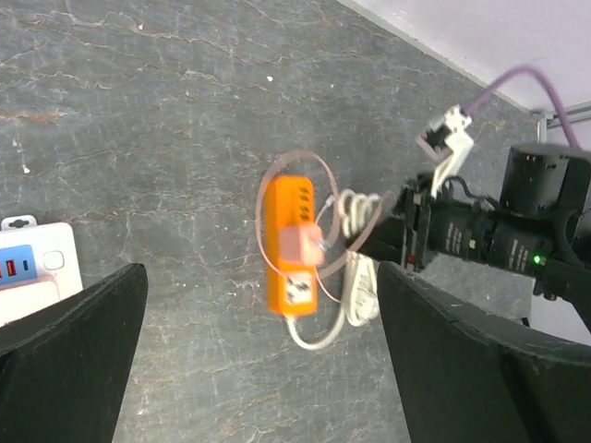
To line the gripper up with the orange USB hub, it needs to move 32 millimetres right.
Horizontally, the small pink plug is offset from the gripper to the right.
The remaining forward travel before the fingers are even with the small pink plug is 189 millimetres.
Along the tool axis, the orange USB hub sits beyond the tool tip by 245 millimetres.
